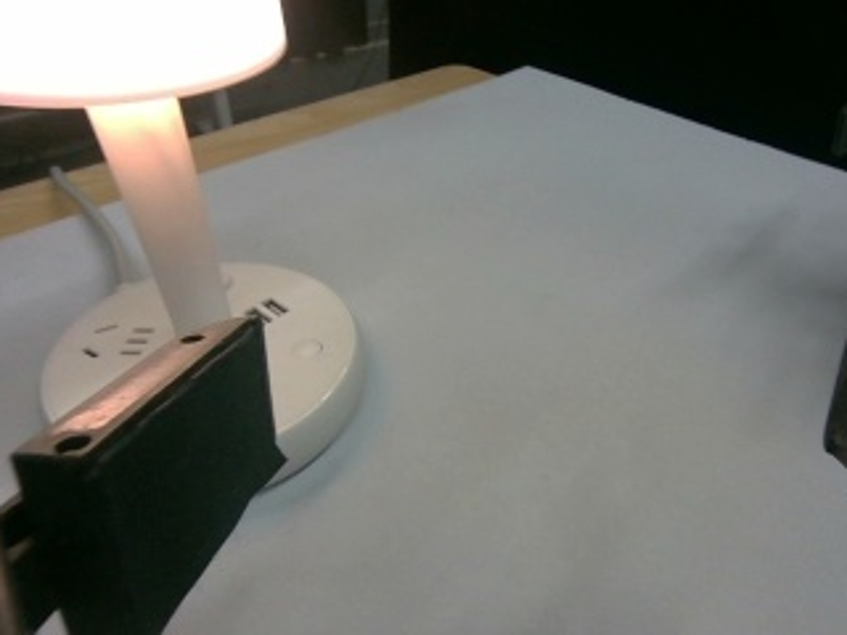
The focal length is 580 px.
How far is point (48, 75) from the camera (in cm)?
13.4
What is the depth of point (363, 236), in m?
0.348
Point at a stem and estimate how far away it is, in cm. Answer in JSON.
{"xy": [160, 199], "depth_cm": 17.5}
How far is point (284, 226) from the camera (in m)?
0.348
